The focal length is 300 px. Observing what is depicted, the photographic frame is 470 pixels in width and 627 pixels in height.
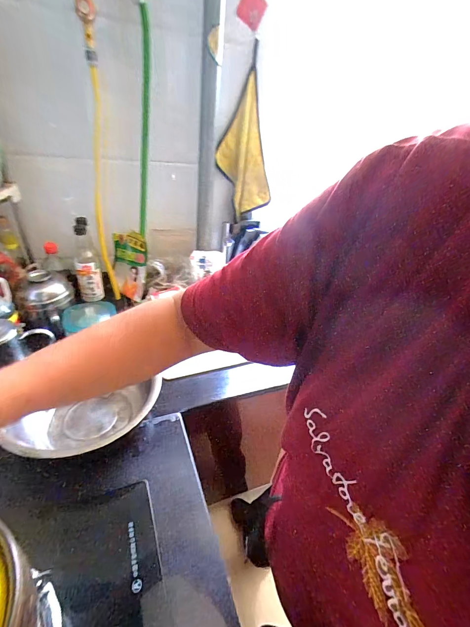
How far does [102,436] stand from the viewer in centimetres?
60.4

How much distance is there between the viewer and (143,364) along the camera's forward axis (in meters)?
0.306

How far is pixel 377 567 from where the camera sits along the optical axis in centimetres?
19.6

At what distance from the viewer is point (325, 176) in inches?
41.49

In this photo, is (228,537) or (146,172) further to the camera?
(228,537)

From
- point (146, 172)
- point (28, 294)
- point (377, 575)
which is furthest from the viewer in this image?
point (146, 172)

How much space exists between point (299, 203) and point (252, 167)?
0.239m

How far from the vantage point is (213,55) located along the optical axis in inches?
28.61

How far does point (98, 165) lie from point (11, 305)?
0.455m

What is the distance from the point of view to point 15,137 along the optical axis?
50.82 inches

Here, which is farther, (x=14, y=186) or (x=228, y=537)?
(x=228, y=537)

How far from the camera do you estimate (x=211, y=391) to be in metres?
0.716

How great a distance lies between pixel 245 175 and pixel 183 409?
743mm

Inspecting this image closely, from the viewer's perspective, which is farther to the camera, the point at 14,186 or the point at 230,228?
the point at 230,228

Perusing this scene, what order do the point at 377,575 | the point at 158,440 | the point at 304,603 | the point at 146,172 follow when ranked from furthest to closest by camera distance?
1. the point at 146,172
2. the point at 158,440
3. the point at 304,603
4. the point at 377,575

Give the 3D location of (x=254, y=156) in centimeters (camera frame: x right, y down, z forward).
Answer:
(5.9, -48.5, 93.6)

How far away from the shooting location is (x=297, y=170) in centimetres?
99.4

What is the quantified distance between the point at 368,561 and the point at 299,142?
3.374ft

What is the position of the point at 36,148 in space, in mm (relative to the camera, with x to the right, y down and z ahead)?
(-866, -718, 1320)

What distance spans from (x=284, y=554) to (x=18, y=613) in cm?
27.2

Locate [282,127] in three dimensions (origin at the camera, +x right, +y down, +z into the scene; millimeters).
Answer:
(140, -555, 901)

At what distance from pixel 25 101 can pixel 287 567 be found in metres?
1.536

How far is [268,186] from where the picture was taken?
0.988 m
